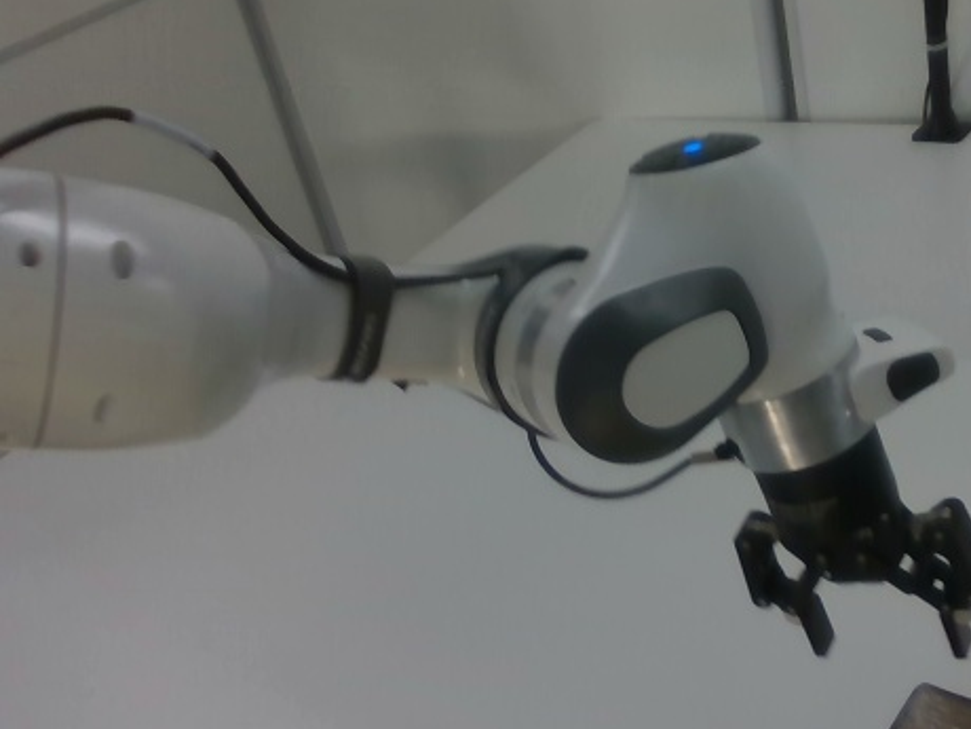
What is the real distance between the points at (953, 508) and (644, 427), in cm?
21.3
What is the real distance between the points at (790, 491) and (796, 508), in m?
0.012
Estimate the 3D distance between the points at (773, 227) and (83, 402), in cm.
32.1
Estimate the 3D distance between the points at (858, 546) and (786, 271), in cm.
18.7
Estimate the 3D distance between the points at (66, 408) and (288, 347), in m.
0.142
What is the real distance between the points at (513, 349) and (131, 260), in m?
0.201
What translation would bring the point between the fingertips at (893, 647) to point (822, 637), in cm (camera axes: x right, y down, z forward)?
-4.3, -0.4, 1.4
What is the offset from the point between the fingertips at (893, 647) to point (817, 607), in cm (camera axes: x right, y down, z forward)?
-4.6, -2.3, 1.4
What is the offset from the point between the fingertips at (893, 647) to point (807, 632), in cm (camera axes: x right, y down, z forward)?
-5.3, -0.8, 0.8
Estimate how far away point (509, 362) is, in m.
0.639
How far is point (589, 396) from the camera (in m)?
0.597
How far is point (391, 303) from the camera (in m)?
0.654
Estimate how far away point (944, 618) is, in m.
0.749
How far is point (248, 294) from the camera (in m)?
0.516
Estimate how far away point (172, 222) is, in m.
0.497
